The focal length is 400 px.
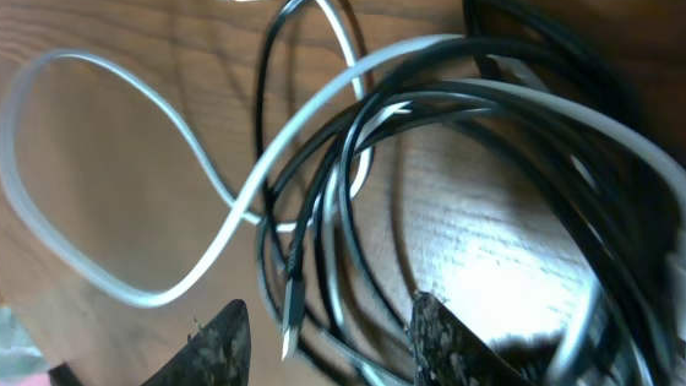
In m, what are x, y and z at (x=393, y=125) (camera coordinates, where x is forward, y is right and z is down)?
(0.121, 0.015, -0.020)

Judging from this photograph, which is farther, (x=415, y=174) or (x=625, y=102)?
(x=415, y=174)

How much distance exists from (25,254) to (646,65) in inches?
26.80

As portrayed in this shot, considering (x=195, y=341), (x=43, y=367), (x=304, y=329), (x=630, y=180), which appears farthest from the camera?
(x=43, y=367)

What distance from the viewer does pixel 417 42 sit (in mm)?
118

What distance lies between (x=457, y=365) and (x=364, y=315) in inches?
3.65

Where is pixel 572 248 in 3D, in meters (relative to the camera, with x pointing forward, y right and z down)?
(0.108, 0.060, 0.015)

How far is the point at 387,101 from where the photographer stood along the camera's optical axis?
0.12 m

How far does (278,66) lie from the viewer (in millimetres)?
157

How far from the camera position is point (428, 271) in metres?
0.14

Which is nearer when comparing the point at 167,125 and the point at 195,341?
the point at 195,341

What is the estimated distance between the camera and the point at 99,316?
0.37 meters

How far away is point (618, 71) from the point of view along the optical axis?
0.09m

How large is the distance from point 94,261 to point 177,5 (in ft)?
0.87

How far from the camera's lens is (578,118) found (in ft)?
0.31

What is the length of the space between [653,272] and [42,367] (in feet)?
3.71

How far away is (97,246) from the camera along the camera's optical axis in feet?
1.10

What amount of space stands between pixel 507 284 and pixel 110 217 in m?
0.29

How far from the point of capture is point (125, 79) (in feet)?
0.78

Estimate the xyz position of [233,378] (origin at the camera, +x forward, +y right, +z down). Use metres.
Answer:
(0.084, -0.024, 0.040)

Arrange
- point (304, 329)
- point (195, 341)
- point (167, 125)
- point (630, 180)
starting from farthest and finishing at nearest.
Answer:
1. point (167, 125)
2. point (304, 329)
3. point (630, 180)
4. point (195, 341)

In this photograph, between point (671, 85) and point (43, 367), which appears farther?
point (43, 367)

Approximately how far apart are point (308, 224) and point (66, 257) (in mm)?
374
